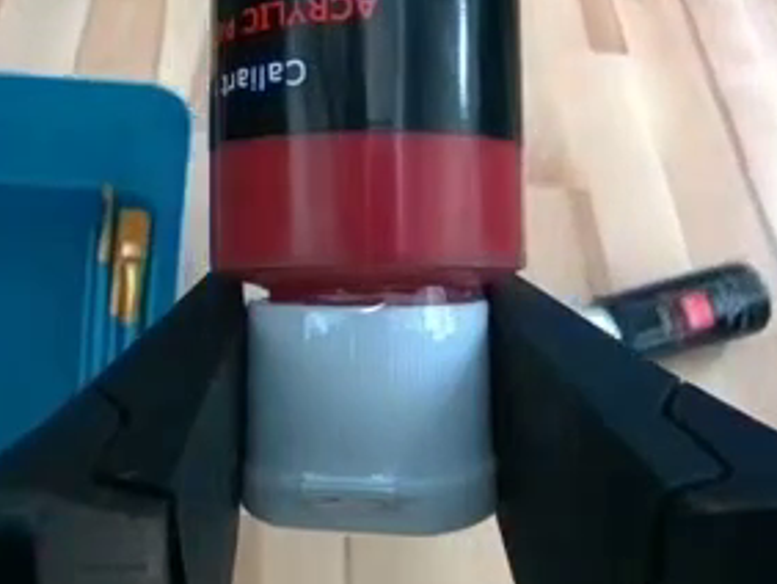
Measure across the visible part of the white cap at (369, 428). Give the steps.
Actual size ≈ 2.1 cm
Edges: (369, 307), (369, 530)
Size in the image = 530 − 307 = 223 px
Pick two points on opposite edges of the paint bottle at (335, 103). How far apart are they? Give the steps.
Actual size ≈ 3.1 cm
Edges: (213, 106), (518, 101)
Size in the image = √((518 − 213)² + (106 − 101)²) = 305 px
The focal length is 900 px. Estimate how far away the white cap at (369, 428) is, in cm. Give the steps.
Depth = focal length × actual size ÷ size in the image = 900 × 2.1 ÷ 223 = 8.5 cm
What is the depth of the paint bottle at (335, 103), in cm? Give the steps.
Depth = focal length × actual size ÷ size in the image = 900 × 3.1 ÷ 305 = 9.1 cm
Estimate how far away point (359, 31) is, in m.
0.08
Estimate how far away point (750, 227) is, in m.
0.45
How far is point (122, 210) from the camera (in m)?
0.41
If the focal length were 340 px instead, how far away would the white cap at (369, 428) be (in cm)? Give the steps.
Depth = focal length × actual size ÷ size in the image = 340 × 2.1 ÷ 223 = 3.2 cm
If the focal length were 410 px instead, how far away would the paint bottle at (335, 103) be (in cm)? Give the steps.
Depth = focal length × actual size ÷ size in the image = 410 × 3.1 ÷ 305 = 4.2 cm
